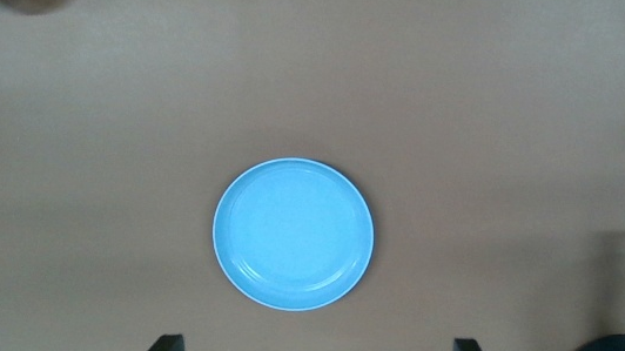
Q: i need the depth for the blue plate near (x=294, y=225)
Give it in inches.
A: about 22.6 inches
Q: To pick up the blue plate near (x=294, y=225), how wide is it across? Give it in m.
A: about 0.199 metres
